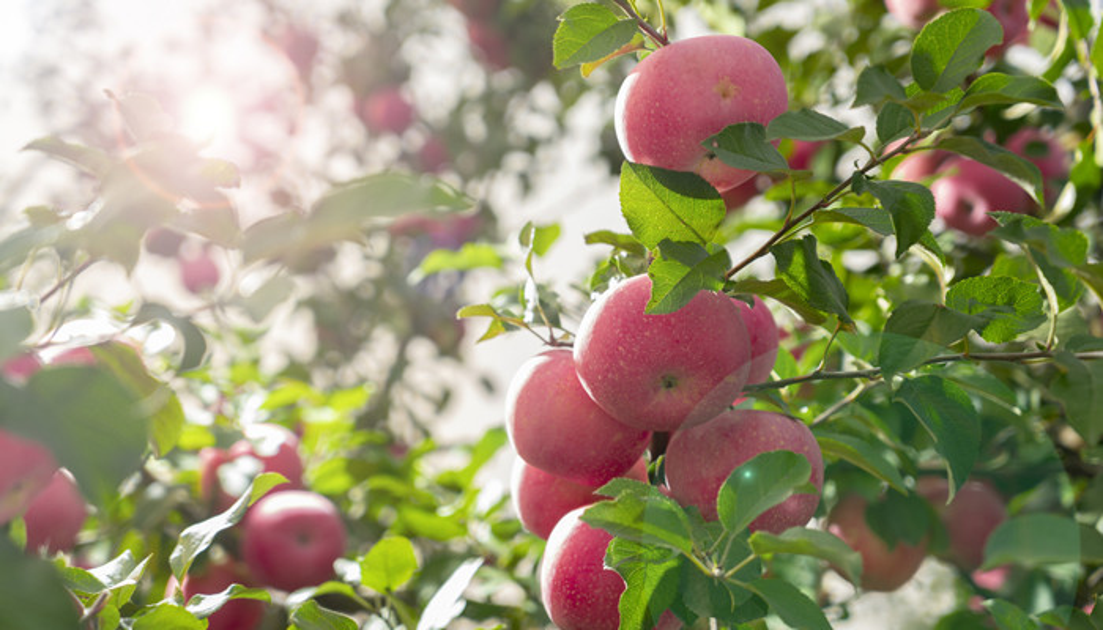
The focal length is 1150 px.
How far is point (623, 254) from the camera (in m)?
0.578
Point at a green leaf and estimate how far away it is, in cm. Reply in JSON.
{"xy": [946, 422], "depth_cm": 49.2}
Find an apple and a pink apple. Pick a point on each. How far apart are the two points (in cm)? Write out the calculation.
Apple: at (662, 356), depth ≈ 50.5 cm
Pink apple: at (697, 103), depth ≈ 51.0 cm
Offset across the image ≈ 11.4 cm
Depth offset = 51.0 - 50.5 = 0.5 cm
Straight-line distance = √(offset across the image² + depth offset²) = √(11.4² + 0.5²) = 11.4 cm
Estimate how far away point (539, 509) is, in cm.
60.6
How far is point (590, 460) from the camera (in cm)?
54.8
